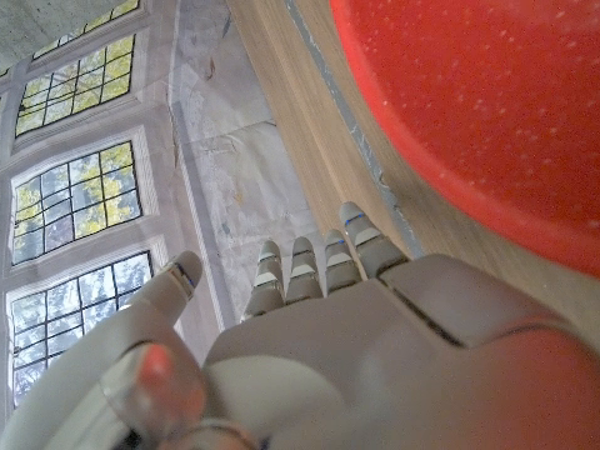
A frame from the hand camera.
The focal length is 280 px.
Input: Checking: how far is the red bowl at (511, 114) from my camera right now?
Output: Around 7.7 cm.
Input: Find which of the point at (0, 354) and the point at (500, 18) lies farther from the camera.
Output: The point at (0, 354).
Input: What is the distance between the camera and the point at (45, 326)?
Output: Around 41.0 cm.
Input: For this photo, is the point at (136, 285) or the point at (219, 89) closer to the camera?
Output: The point at (136, 285).
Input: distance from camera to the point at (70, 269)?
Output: Around 43.9 cm.
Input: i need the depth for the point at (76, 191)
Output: Around 48.3 cm.
